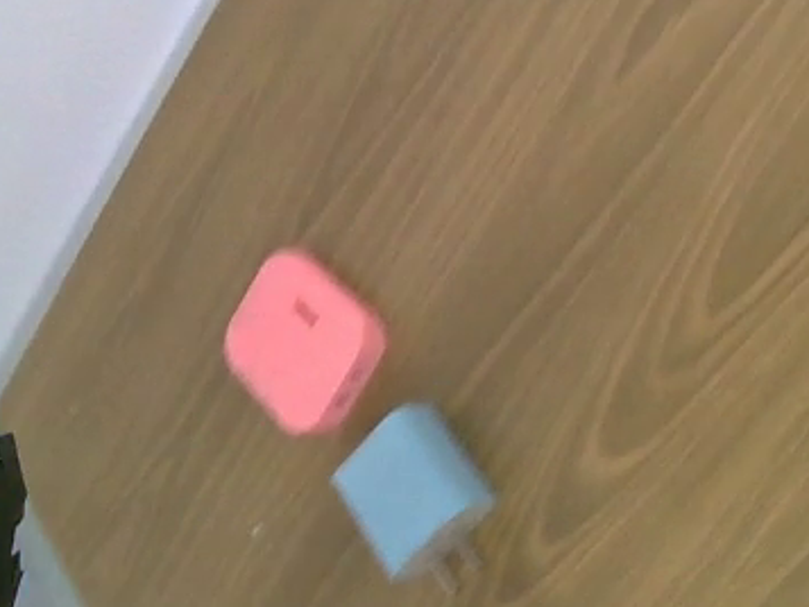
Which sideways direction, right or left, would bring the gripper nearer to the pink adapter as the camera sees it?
left
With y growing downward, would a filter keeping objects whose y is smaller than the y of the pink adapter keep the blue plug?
no
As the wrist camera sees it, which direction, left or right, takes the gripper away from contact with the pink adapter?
right
